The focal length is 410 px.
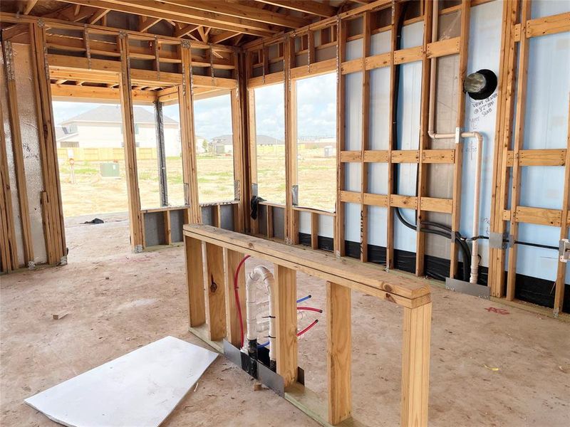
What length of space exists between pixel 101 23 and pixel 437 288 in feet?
18.6

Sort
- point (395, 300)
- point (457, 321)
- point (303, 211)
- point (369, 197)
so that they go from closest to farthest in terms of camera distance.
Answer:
point (395, 300)
point (457, 321)
point (369, 197)
point (303, 211)

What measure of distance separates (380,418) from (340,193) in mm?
3692

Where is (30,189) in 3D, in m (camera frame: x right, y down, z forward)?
(-3.31, -0.31, 5.30)

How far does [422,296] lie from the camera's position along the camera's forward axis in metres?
1.63

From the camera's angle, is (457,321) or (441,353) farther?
(457,321)

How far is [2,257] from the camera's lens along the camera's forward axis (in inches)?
204

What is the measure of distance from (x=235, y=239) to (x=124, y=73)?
14.5ft

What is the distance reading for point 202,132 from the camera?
7070mm

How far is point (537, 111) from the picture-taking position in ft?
12.2

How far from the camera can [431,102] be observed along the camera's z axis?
4.49 m

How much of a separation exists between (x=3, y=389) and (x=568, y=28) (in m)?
5.04

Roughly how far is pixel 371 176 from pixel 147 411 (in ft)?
12.8

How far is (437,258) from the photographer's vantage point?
4742 millimetres

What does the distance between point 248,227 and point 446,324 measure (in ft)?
15.0

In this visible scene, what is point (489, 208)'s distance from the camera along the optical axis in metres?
4.18

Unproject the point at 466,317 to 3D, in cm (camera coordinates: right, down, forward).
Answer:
(164, 94, 368)

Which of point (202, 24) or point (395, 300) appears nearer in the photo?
point (395, 300)

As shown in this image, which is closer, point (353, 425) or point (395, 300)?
point (395, 300)

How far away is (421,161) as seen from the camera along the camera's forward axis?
15.1 feet

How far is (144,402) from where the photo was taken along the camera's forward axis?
241 centimetres

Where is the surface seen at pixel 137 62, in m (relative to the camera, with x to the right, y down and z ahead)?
(-2.24, -2.30, 6.19)

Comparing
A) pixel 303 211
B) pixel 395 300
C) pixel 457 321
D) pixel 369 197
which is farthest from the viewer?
pixel 303 211
